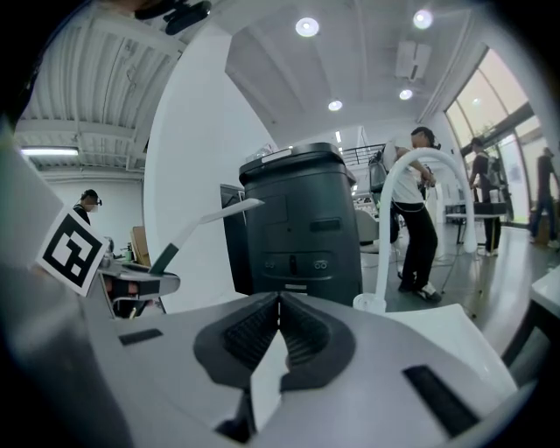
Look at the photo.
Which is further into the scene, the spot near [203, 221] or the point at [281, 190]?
The point at [281, 190] is the farther one.
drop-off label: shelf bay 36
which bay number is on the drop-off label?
bay 36
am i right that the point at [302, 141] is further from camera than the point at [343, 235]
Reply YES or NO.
YES
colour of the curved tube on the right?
white
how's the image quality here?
It's well lit, but the wide-angle lens bends the scene and darkens the corners.
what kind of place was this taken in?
A bright indoor workspace with white walls, a high ceiling and people in the background.
